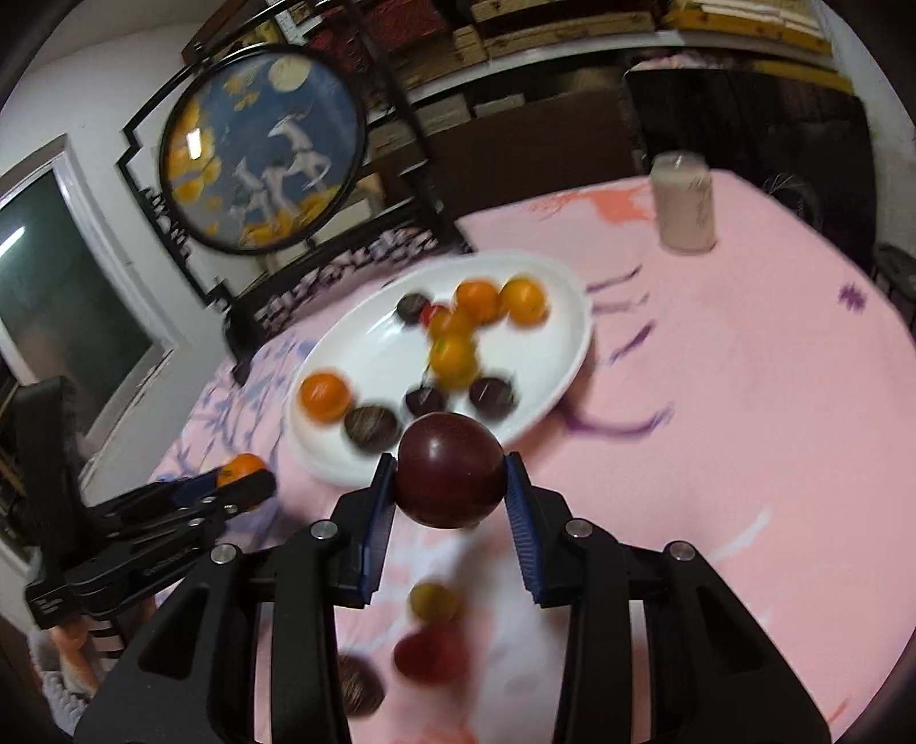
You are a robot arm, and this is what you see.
To bring the pale can located at x=684, y=209 into the middle of the view after focusing on the dark red plum located at x=451, y=470, should I tell the operator to pan left or right?
right
In top-left-origin pixel coordinates, is the y of the pale can located at x=684, y=209 minus the y of the dark red plum located at x=451, y=470 positive or negative?
negative
Suppose a lens blur is added that grows stronger with distance from the camera. Which of the dark red plum located at x=451, y=470 or the pale can located at x=684, y=209 would be more blurred?
the pale can
Compared with the pale can located at x=684, y=209, does the dark red plum located at x=451, y=470 need the focus ring turned more toward infinity?
no
In top-left-origin pixel coordinates, would checking whether the y of the dark red plum located at x=451, y=470 is below the y of the pale can located at x=684, y=209 numerically return true?
no
To switch this shot from landscape to portrait, suppose you rotate it a quarter turn to the left, counterclockwise. Would the pale can located at x=684, y=209 then sit below or above the dark red plum located at x=451, y=470?
above
